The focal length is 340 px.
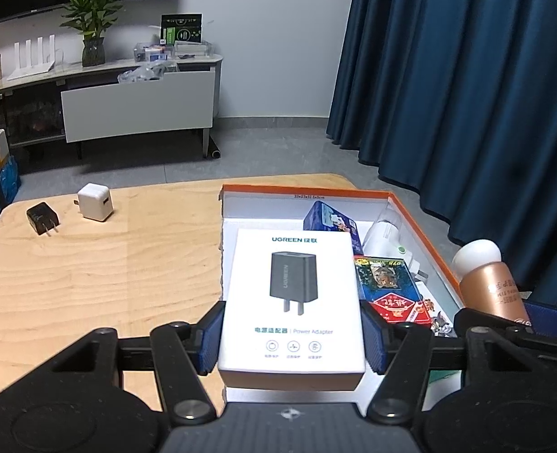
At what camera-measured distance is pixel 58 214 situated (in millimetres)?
412

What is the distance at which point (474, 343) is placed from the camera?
8.1 cm

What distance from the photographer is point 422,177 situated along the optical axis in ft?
4.616

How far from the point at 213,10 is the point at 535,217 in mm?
1692

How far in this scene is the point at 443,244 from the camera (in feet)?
3.813

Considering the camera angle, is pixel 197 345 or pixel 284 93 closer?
pixel 197 345

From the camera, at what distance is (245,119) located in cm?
187.3

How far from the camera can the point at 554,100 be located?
733 mm

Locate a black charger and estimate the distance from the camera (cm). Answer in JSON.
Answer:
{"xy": [40, 219], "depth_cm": 36.7}

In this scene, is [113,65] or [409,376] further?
[113,65]

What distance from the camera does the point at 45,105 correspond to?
1131 mm

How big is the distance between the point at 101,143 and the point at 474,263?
1793mm

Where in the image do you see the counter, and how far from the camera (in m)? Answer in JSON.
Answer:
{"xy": [67, 284], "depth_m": 0.314}

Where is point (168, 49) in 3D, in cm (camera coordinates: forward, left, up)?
(131.5, 50.5, 80.0)

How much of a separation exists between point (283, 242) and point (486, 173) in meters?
1.122

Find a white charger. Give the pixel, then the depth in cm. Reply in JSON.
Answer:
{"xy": [95, 203], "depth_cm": 39.4}

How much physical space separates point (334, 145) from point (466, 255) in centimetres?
175.3

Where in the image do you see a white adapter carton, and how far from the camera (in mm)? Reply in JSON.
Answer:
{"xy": [294, 298], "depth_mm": 140}

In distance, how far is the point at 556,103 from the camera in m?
0.728

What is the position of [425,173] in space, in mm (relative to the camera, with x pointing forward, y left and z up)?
(1385, -650, 239)

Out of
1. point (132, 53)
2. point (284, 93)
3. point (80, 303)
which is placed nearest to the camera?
point (80, 303)
